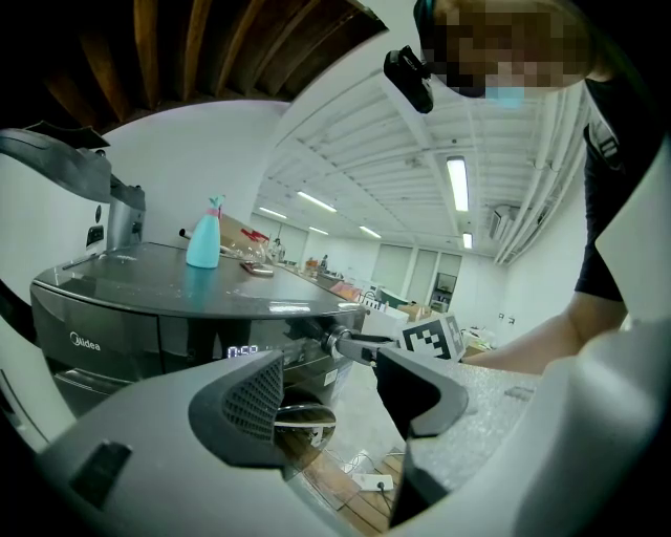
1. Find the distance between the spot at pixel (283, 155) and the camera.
Around 2.57 m
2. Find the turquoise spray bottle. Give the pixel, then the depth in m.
(204, 236), 0.32 m
